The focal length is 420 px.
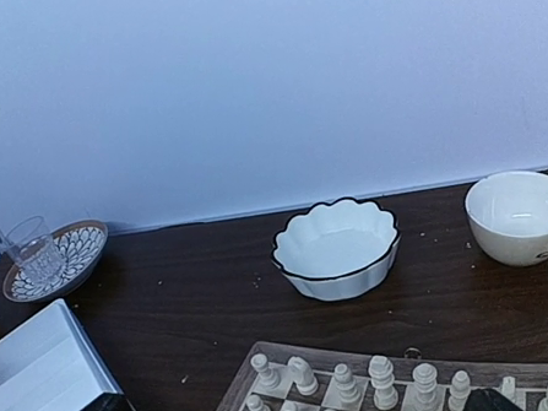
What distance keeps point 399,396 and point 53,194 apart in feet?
2.293

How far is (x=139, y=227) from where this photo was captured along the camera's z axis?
720 mm

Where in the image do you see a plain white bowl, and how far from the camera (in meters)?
[521,217], 0.400 meters

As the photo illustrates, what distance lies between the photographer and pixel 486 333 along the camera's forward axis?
0.325 m

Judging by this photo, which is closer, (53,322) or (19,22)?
(53,322)

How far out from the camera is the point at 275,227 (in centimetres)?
57.2

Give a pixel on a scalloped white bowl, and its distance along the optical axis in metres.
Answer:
(337,248), 0.481 metres

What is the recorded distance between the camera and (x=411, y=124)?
21.16 inches

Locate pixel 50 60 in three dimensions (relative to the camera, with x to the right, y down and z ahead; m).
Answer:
(-0.361, -0.230, 0.577)

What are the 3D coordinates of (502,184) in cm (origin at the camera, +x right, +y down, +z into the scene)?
(24.7, -2.2, 40.4)

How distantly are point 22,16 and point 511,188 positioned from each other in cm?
74.2

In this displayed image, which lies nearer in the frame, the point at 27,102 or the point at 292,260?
the point at 292,260

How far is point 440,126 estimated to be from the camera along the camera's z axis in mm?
531

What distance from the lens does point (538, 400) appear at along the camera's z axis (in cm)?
23.2

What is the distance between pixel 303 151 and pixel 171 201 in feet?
0.790

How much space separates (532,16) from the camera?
0.424 metres

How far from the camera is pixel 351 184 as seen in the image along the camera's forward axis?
1.973 feet

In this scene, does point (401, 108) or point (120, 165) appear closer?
point (401, 108)

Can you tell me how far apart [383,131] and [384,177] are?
0.231 ft
